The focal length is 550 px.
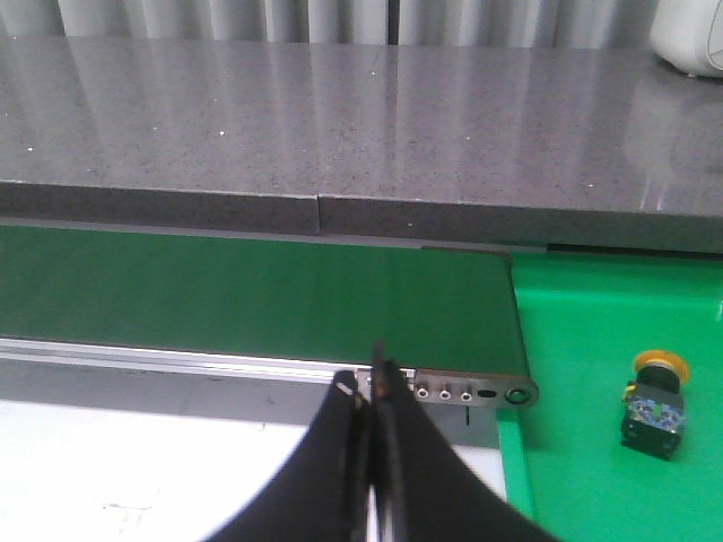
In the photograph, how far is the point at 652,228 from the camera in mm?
506

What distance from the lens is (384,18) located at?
104.1cm

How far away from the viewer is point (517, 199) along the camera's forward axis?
524mm

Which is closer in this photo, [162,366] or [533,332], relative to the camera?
[162,366]

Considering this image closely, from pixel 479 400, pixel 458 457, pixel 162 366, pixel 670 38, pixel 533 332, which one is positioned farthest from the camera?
pixel 670 38

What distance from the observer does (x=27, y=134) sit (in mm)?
670

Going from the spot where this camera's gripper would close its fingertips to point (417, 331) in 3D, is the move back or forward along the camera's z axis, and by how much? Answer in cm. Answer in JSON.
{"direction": "forward", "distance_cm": 29.1}

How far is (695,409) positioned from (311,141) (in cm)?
45.9

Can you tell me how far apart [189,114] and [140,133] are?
80mm

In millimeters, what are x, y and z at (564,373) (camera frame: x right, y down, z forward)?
(172, 96, 467)

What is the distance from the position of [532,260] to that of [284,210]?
24.9 centimetres

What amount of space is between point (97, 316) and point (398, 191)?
28.5 cm

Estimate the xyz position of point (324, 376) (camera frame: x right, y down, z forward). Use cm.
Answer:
(-2.3, 8.2, 38.4)

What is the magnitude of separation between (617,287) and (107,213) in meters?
0.512

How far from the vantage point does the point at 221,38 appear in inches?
42.93

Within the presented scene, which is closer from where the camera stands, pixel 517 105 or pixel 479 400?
pixel 479 400

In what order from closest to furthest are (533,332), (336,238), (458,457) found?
(458,457) < (533,332) < (336,238)

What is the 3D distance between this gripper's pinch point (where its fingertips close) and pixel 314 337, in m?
0.290

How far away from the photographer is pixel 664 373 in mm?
420

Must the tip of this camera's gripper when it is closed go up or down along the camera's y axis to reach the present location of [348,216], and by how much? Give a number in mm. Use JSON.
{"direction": "up", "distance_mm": 73}

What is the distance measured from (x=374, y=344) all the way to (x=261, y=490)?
325 mm

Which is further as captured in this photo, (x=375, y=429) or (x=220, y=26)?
(x=220, y=26)

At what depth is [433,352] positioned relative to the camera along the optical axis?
38.8 centimetres

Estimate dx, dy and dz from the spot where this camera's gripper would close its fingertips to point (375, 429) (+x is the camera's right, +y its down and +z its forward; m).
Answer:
(0.000, -0.002, -0.021)

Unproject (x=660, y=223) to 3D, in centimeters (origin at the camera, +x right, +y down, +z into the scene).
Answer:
(27.1, -3.1, 50.3)

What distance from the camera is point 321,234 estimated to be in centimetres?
55.6

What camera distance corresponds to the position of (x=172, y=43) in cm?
106.5
